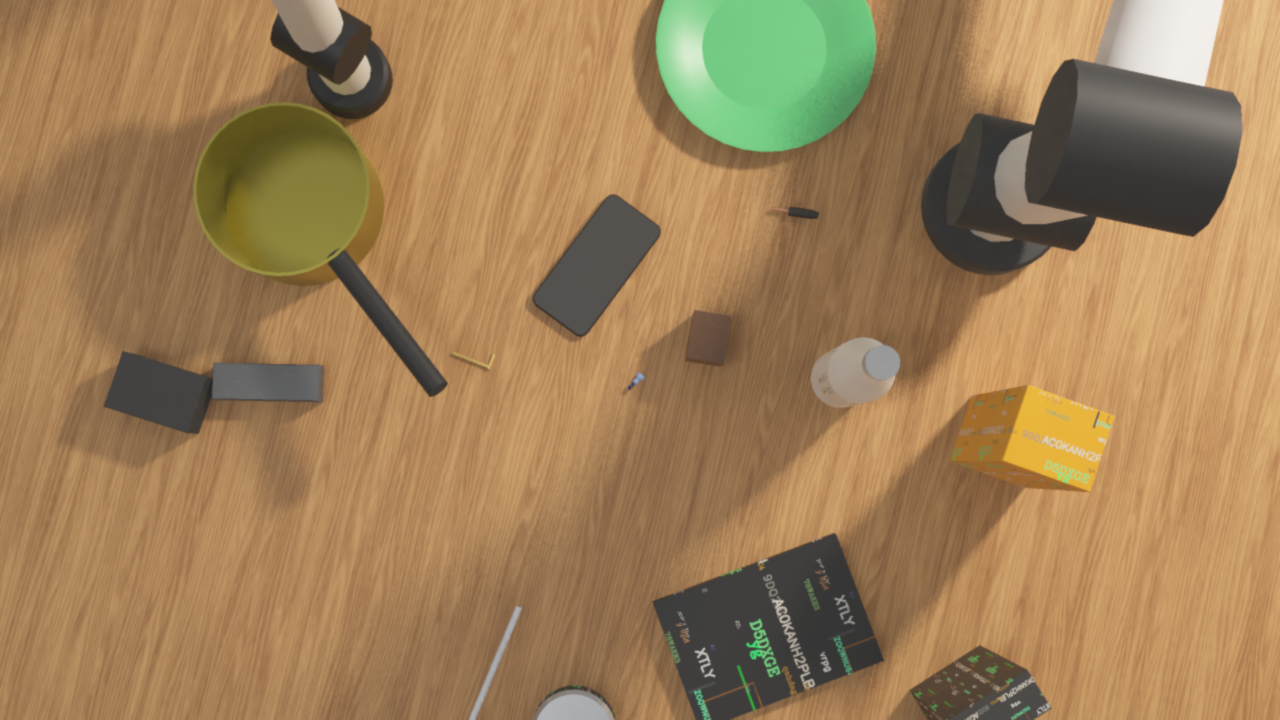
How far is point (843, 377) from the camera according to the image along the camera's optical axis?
124.2 centimetres

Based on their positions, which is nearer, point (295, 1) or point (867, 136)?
point (295, 1)

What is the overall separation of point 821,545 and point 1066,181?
0.525 metres

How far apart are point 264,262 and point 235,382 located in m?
0.128

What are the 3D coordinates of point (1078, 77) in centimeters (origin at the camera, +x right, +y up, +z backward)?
(31.1, 20.0, -96.1)

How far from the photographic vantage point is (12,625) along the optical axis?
1.370 metres

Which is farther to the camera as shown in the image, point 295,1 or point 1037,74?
point 1037,74

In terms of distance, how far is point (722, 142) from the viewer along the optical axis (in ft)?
4.644

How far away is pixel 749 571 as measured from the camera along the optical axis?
1.369 meters

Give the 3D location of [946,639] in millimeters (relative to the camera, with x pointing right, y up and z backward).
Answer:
(312, -284, -1380)

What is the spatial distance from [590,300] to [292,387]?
1.028 feet

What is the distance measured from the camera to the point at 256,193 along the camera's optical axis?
55.17 inches

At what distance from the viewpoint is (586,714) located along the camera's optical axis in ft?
4.382

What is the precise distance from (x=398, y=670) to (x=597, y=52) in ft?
2.192

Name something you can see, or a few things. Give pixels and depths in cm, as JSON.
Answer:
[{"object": "box", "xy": [1033, 439], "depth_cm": 120.1}, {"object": "bottle", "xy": [855, 373], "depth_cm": 122.0}]

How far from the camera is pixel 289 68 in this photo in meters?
1.416

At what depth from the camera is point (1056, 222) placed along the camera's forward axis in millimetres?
1248
